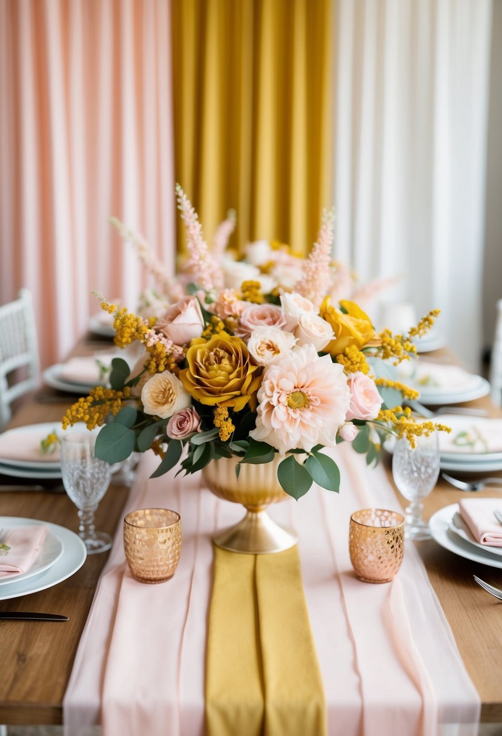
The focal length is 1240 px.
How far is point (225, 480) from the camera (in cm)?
156.8
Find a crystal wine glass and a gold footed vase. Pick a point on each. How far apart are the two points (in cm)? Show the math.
Crystal wine glass: at (86, 485), depth ~ 160.1 cm
Gold footed vase: at (255, 503), depth ~ 158.0 cm
Difference in the image plane ~ 21.8 cm
Depth difference = 160.1 - 158.0 = 2.1 cm
Straight-line distance = sqrt(difference in the image plane**2 + depth difference**2) = sqrt(21.8**2 + 2.1**2) = 21.9 cm
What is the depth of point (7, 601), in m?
1.478
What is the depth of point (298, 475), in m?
1.486
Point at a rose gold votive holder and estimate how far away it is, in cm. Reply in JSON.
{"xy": [152, 544], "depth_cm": 148.5}
